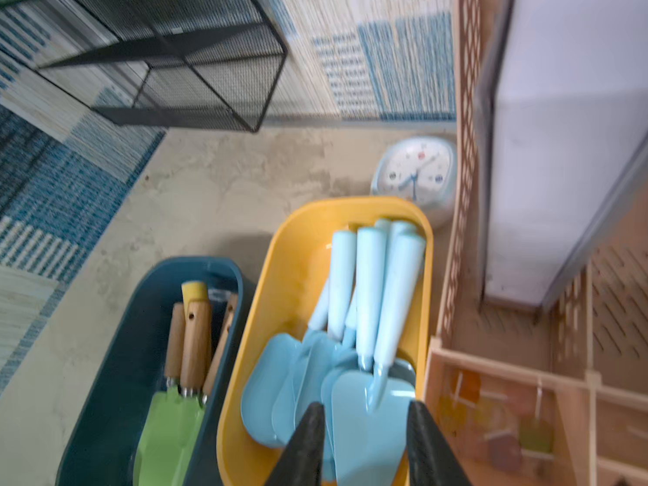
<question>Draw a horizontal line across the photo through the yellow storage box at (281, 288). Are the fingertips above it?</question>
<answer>No.</answer>
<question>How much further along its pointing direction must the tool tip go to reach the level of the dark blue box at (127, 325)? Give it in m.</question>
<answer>The dark blue box at (127, 325): 0.202 m.</answer>
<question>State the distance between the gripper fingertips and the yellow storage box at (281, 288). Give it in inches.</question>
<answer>My estimate: 9.0 in.</answer>
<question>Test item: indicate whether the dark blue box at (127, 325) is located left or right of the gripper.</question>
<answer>Left for the dark blue box at (127, 325).</answer>
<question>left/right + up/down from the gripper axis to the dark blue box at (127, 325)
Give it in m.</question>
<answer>It's 0.272 m left and 0.125 m down in the gripper's frame.</answer>
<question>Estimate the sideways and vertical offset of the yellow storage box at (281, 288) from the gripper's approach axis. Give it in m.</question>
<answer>You'd move 0.088 m left and 0.075 m down.</answer>
